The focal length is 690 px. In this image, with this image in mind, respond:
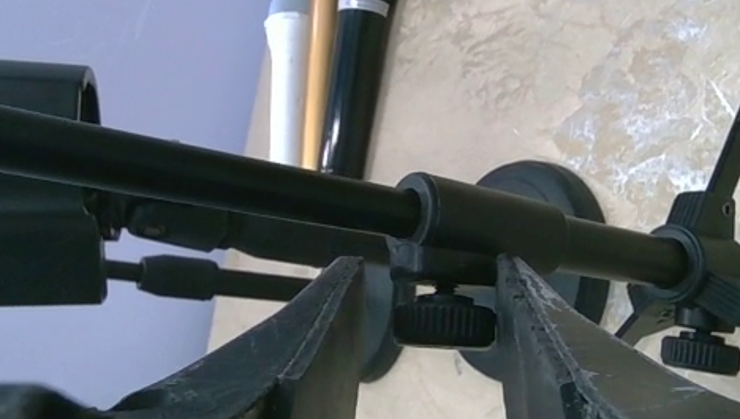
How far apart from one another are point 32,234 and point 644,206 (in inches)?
9.11

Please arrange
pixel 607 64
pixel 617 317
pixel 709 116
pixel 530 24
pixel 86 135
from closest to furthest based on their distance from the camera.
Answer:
pixel 86 135 < pixel 709 116 < pixel 617 317 < pixel 607 64 < pixel 530 24

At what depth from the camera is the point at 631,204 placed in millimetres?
287

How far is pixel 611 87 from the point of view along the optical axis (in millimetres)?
309

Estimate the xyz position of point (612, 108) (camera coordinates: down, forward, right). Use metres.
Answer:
(-0.047, 0.306, 0.112)

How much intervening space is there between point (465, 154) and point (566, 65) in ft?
0.285

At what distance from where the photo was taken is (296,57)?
0.594 metres

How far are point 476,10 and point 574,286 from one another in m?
0.202

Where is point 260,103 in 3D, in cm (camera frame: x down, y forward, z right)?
(-11.5, 75.1, -11.6)

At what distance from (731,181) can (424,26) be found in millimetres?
300

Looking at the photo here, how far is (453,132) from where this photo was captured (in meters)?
0.417

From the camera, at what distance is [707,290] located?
0.178 m

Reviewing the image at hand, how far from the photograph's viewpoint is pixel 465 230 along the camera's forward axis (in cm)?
14.4

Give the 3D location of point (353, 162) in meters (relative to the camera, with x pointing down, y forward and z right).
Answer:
(-0.035, 0.500, -0.011)

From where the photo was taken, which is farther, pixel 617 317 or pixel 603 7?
pixel 603 7

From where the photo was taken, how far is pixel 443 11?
0.451 metres

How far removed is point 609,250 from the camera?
0.169 meters

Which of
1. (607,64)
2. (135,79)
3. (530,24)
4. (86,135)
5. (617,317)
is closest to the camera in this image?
(86,135)

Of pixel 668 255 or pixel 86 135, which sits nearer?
pixel 86 135

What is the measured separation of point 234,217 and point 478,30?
0.221 metres

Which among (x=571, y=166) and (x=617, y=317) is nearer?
(x=617, y=317)

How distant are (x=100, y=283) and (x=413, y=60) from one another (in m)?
0.286

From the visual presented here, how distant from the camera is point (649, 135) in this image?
0.285 meters
